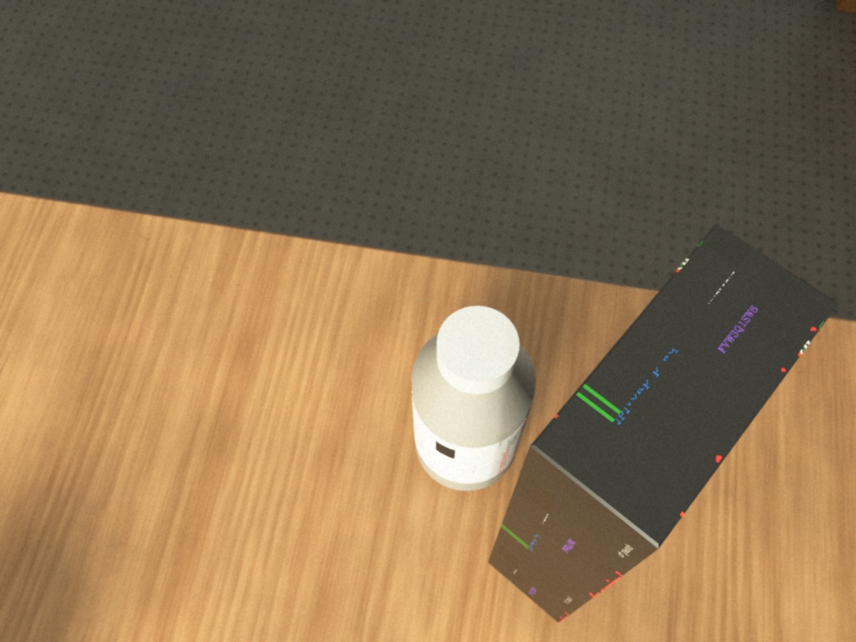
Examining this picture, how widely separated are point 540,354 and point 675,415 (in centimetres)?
21.3

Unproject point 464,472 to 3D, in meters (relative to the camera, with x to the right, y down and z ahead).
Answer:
(0.016, 0.067, 0.386)

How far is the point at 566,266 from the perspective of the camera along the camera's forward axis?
1.437 meters

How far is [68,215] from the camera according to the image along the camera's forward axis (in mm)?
482

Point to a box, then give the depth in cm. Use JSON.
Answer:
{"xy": [653, 422], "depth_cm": 23.2}

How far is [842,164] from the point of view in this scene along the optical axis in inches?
59.79

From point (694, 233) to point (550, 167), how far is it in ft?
0.885

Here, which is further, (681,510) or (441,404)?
(441,404)

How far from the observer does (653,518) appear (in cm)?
22.1

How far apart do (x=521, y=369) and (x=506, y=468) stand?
0.088 meters

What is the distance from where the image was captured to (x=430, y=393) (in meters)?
0.337

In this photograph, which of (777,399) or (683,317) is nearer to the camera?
(683,317)

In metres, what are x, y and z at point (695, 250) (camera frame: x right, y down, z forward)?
(0.078, -0.021, 0.254)

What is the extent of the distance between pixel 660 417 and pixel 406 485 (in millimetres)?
206

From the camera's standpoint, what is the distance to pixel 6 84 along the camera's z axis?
1599 millimetres

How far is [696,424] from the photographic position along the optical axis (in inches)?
9.12

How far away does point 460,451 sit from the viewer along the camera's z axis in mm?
357

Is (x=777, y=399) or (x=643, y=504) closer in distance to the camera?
(x=643, y=504)
